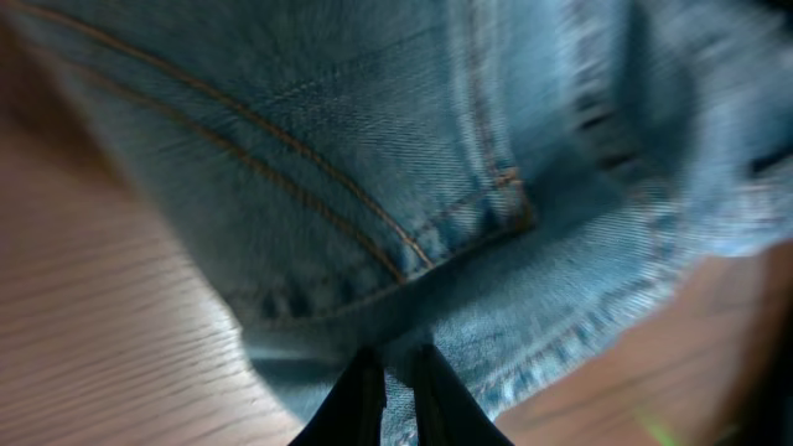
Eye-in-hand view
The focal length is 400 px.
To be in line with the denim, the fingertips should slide 2 centimeters right.
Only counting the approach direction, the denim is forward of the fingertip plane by 6 centimeters.
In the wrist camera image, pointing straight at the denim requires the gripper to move up.
